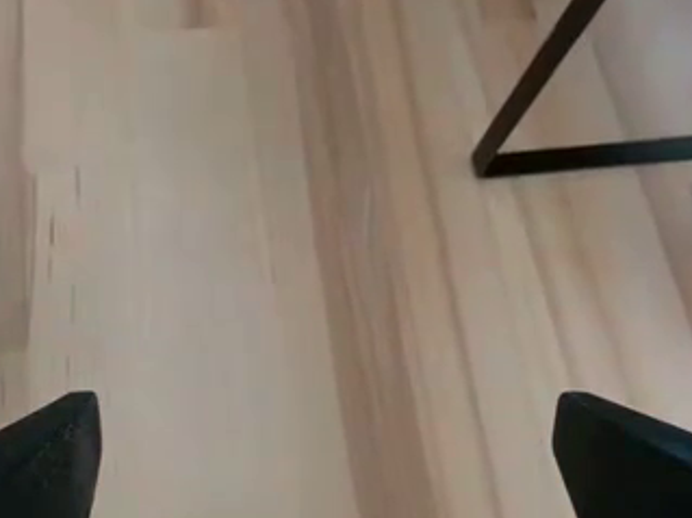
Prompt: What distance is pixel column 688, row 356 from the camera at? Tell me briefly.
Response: Depth: 28.7 cm.

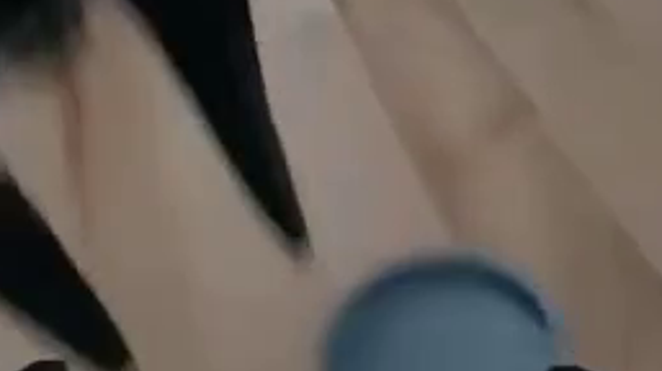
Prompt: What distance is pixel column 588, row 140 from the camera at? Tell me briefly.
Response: Depth: 31.3 cm.

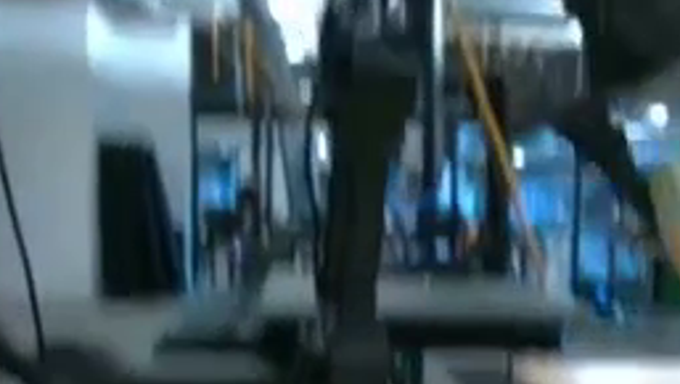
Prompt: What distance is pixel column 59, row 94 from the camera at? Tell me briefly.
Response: Depth: 500.4 cm.

